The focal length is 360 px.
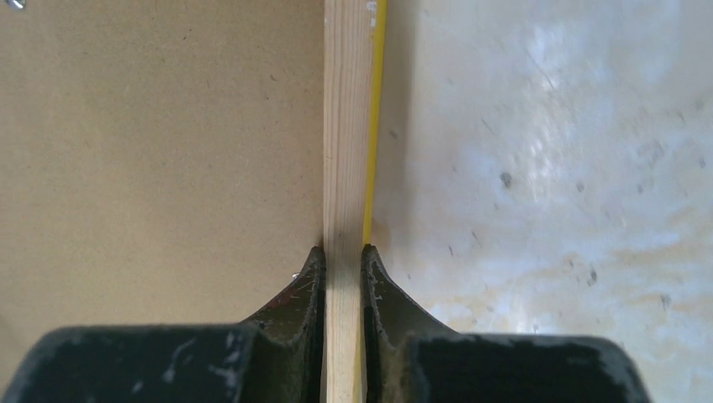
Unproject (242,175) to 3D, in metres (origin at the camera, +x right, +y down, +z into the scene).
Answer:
(-0.047, -0.012, 0.149)

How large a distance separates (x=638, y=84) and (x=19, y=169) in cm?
25.8

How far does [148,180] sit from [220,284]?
60mm

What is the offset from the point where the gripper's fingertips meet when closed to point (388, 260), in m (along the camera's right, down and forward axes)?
(0.018, 0.004, 0.010)

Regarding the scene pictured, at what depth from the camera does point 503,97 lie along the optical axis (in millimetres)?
120

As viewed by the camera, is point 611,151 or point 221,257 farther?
point 221,257

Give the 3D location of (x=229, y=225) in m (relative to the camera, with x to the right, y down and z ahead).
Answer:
(-0.057, 0.010, 0.162)

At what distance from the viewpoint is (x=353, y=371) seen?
0.185 metres

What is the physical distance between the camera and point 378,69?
0.388ft

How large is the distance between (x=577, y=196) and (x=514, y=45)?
0.059 m

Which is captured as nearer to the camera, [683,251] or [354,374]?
[683,251]

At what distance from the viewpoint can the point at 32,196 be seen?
0.179 meters

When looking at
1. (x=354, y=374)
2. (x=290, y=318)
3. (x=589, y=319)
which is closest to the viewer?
(x=290, y=318)

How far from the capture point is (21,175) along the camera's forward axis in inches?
6.86

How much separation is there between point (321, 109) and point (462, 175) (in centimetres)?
5.7

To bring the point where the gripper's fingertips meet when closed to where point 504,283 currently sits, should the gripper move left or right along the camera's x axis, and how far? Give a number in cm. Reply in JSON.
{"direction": "right", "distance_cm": 6.6}

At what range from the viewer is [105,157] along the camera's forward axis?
0.519ft

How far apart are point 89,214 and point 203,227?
6.2 cm

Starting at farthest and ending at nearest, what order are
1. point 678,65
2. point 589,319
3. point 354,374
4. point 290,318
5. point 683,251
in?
point 354,374 > point 589,319 > point 683,251 > point 678,65 > point 290,318

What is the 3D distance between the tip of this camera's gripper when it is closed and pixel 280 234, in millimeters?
32

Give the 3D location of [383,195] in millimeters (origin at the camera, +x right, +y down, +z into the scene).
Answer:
(11, -3, 145)

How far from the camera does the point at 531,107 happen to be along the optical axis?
11.9cm

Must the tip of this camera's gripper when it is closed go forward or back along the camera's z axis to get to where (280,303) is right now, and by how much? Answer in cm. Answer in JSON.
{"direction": "back", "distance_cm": 6.1}

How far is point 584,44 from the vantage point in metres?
0.108

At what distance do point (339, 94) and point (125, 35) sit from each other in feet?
0.278

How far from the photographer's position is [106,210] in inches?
6.78

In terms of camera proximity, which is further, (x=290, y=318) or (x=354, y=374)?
(x=354, y=374)
